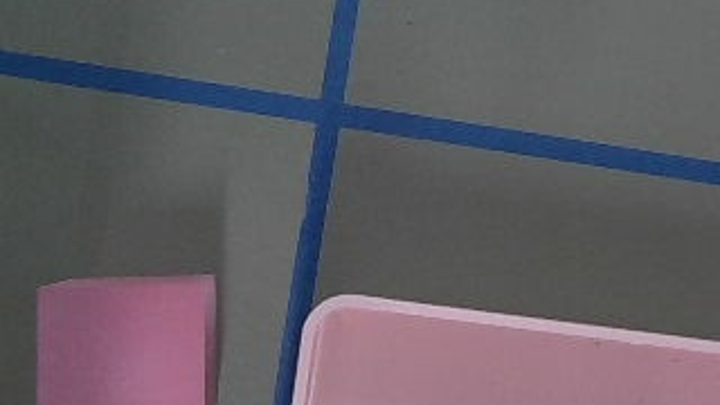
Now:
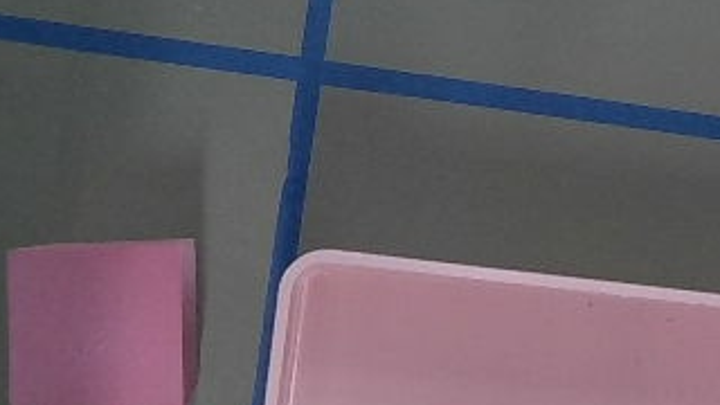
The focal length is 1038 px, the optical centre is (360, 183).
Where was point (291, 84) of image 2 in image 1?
[311, 126]
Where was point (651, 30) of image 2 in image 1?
[660, 78]
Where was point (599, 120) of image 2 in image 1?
[609, 165]
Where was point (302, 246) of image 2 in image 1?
[320, 286]
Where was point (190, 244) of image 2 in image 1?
[211, 280]
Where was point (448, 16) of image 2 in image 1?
[464, 63]
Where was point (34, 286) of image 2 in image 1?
[63, 323]
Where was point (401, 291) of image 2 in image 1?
[414, 329]
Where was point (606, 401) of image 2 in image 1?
out of view
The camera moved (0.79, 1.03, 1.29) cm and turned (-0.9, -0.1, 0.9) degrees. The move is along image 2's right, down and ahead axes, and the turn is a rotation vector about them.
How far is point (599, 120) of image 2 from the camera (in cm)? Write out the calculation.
Match in image 1: (609, 165)
Lens distortion: small
Without the rotation = (609, 165) rotated by (0.9, 0.1, -0.9) degrees = (611, 145)
Disparity in y = 145 - 120 = 25 px
Pixels from centre = 145 - 183 = -38 px
Depth = (focal length * move down - pixels from centre * move ahead) / disparity = (1038 * 1.03 - (-38) * 1.29) / 25 = (1069.14 - (-49.02)) / 25 = 1118.16 / 25 = 44.7 cm
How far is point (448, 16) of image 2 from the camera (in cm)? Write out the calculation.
Match in image 1: (464, 63)
Lens distortion: small
Without the rotation = (464, 63) rotated by (0.9, 0.1, -0.9) degrees = (464, 45)
Disparity in y = 45 - 16 = 29 px
Pixels from centre = 45 - 183 = -138 px
Depth = (focal length * move down - pixels from centre * move ahead) / disparity = (1038 * 1.03 - (-138) * 1.29) / 29 = (1069.14 - (-178.02)) / 29 = 1247.16 / 29 = 43.0 cm
